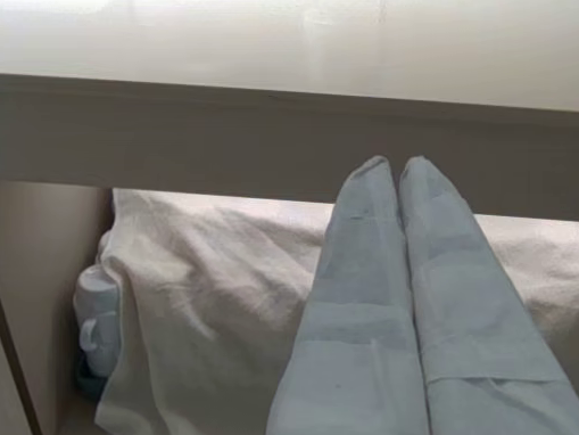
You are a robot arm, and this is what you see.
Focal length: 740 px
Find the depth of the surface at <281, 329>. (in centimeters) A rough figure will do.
88 cm.

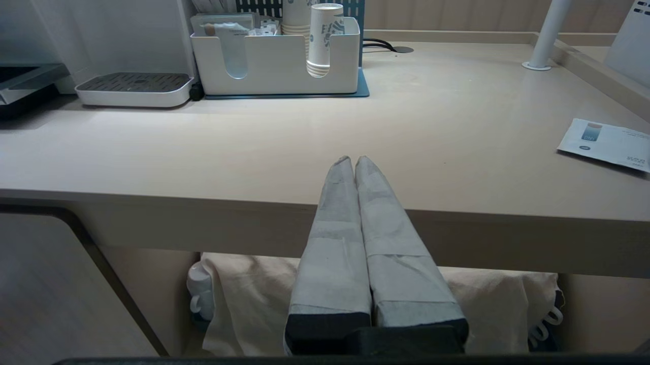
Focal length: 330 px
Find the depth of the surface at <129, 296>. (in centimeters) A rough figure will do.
54 cm.

